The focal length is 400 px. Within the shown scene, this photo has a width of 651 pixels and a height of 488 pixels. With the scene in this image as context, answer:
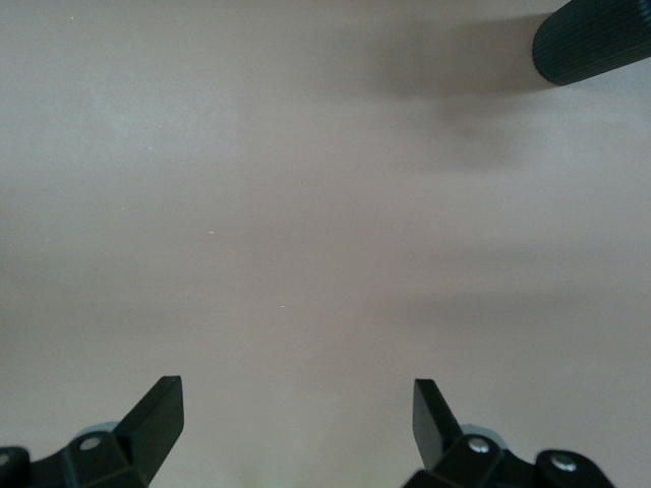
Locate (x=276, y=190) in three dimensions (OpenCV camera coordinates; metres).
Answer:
(-0.075, -0.079, 0.566)

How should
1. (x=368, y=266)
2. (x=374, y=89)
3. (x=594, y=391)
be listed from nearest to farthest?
(x=374, y=89) < (x=368, y=266) < (x=594, y=391)

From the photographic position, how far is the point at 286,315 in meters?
0.604

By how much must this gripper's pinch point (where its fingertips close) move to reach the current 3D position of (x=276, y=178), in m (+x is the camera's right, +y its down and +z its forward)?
(-0.063, -0.156, 0.399)

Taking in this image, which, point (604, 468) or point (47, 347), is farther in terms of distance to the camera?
point (604, 468)

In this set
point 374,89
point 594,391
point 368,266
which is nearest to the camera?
point 374,89

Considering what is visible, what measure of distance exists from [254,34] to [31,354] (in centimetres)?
59.3

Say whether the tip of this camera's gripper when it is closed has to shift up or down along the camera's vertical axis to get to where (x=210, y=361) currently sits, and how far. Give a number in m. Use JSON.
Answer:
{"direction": "down", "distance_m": 0.123}

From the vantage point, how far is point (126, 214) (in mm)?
571

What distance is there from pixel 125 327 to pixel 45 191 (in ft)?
0.756

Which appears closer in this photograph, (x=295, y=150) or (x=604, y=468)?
(x=295, y=150)

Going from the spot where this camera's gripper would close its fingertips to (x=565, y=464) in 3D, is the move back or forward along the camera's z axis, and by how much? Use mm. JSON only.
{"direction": "back", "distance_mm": 70}

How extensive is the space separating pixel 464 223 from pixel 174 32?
1.581ft

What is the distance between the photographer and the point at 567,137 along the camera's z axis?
55.5 centimetres

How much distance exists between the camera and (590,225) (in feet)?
1.901

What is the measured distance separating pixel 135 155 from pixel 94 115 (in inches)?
3.00

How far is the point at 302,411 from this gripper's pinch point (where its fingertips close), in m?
0.518

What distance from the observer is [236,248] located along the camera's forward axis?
22.93 inches

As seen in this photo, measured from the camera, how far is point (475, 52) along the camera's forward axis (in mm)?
532

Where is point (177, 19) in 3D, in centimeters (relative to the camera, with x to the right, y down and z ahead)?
(-20.1, -30.1, 52.0)

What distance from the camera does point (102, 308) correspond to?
599mm

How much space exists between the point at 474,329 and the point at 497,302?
5.6 centimetres

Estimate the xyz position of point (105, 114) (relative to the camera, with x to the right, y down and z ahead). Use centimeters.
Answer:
(-31.0, -18.3, 54.3)

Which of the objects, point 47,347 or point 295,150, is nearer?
point 295,150

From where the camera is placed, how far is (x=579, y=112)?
0.548 m

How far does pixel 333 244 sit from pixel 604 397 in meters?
0.511

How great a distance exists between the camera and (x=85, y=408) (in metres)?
0.633
